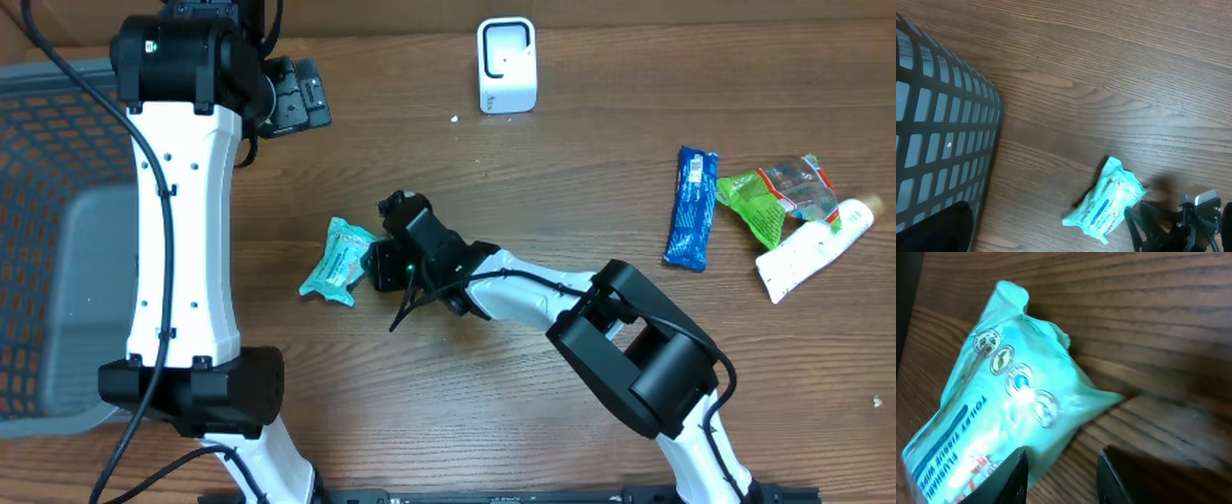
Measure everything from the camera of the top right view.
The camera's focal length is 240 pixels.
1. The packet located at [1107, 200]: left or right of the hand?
right
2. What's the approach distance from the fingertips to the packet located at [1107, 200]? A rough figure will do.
20 cm
